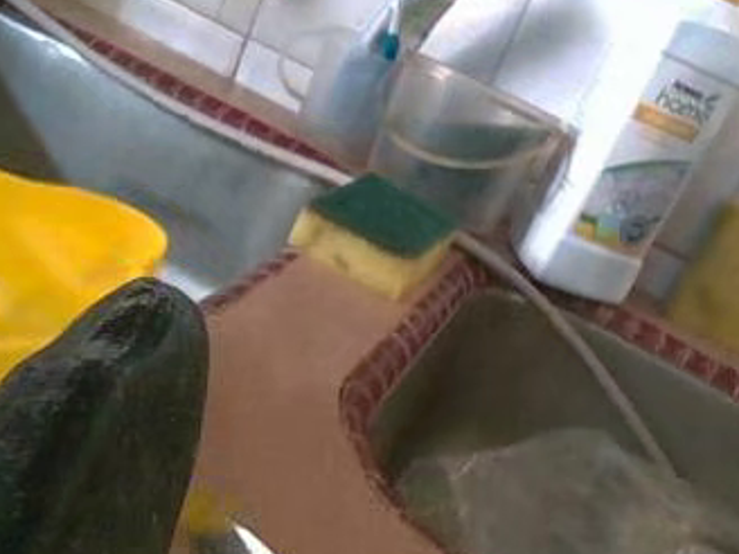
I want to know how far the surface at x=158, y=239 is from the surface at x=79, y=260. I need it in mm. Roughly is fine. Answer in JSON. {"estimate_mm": 26}
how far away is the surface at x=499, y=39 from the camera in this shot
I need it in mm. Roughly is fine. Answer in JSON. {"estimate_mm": 659}
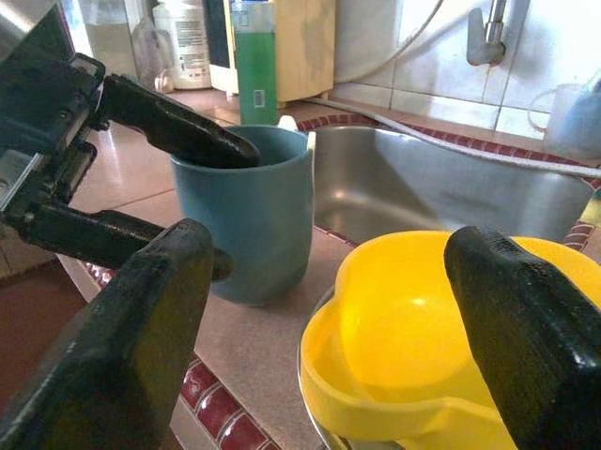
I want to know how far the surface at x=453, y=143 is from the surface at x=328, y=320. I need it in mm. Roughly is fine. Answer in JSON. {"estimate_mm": 475}
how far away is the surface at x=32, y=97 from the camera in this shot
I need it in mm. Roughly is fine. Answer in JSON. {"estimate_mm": 133}
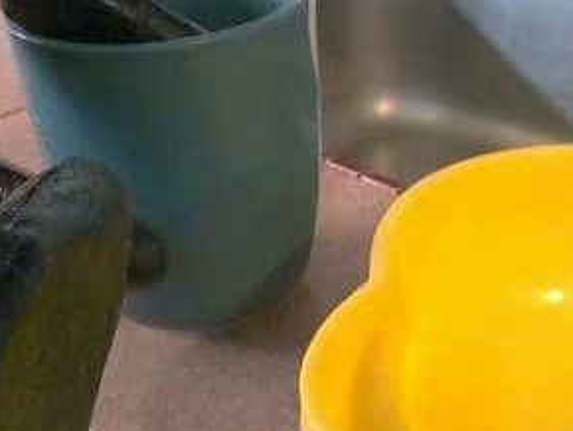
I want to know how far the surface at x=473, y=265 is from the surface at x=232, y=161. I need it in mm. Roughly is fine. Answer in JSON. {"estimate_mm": 62}
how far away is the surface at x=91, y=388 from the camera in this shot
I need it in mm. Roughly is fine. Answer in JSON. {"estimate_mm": 92}
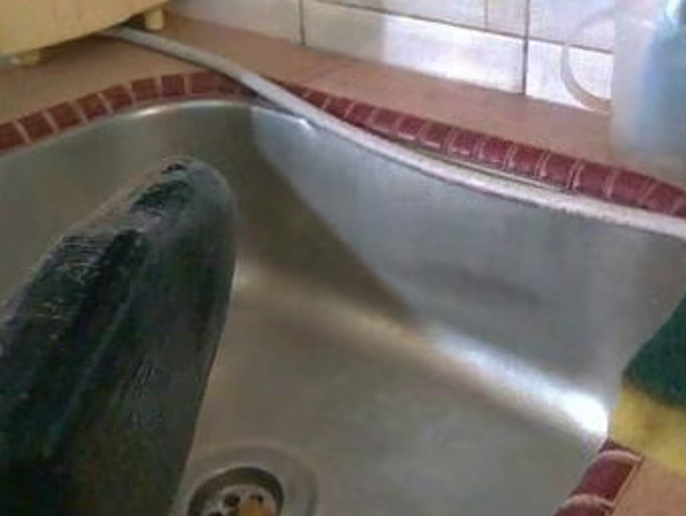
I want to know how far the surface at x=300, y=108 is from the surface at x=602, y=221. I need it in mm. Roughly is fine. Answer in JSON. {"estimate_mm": 208}
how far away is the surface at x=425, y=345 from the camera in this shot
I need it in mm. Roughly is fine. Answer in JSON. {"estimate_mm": 521}
